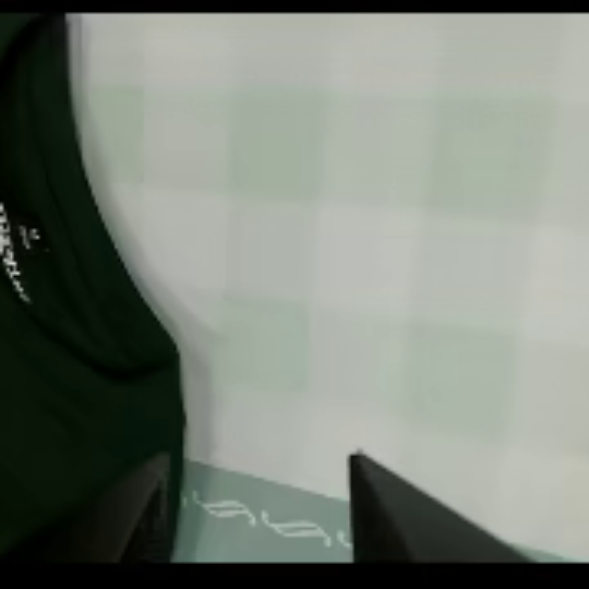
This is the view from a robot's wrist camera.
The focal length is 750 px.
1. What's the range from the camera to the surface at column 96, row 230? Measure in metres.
Its depth is about 0.329 m.
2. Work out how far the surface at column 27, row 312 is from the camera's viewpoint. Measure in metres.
It's roughly 0.350 m from the lens.
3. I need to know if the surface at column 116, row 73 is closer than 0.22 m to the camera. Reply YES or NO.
NO
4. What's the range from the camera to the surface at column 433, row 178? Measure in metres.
0.280 m.
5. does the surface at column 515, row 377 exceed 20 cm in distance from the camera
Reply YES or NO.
YES
